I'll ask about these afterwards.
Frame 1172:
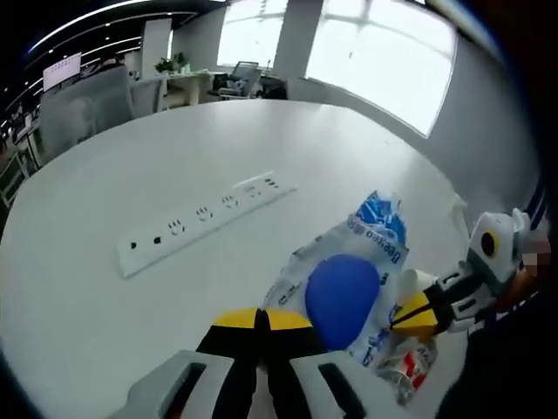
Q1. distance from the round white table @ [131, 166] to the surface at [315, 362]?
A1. That's roughly 16.2 inches.

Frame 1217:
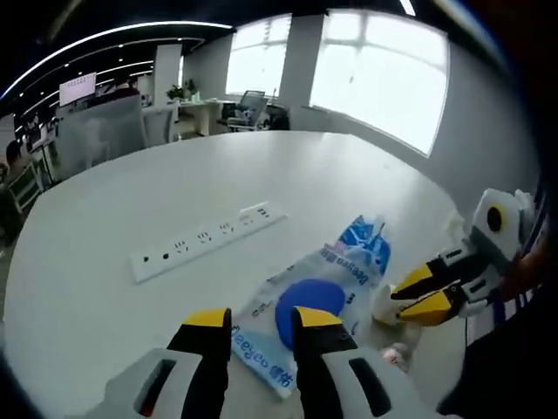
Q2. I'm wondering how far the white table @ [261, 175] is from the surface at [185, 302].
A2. About 14.0 inches.

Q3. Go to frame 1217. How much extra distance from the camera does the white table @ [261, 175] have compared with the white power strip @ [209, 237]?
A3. About 6.9 inches.

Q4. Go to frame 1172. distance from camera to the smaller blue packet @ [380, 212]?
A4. About 10.9 inches.

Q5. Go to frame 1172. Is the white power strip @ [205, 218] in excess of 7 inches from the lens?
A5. Yes.

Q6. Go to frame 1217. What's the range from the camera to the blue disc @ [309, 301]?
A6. It's about 8.6 inches away.

